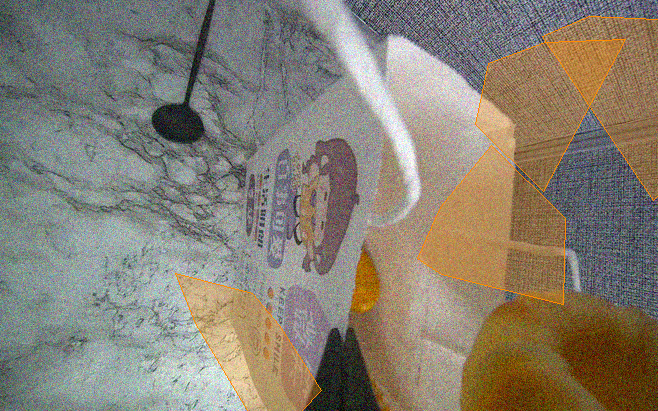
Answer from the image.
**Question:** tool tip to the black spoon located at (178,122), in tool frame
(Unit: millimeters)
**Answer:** 181 mm left, 53 mm up, 222 mm forward.

